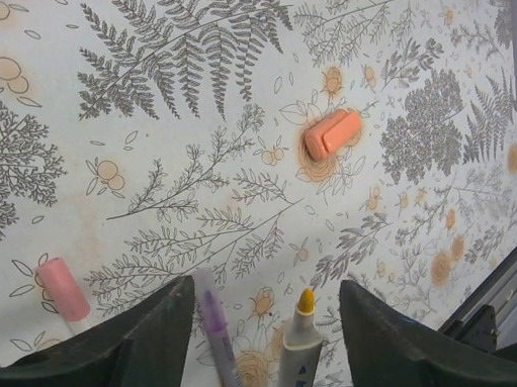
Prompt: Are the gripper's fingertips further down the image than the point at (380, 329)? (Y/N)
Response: N.

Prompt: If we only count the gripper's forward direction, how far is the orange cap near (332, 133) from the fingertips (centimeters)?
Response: Approx. 15.3 centimeters.

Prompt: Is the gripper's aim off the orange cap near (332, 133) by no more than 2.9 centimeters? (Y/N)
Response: N

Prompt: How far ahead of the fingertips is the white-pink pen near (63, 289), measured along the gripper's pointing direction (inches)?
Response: Estimated 0.8 inches.

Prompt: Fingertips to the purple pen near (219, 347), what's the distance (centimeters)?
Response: approx 11.9 centimeters

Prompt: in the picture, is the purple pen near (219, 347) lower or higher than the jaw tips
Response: The purple pen near (219, 347) is lower in the picture.

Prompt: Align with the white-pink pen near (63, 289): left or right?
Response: left

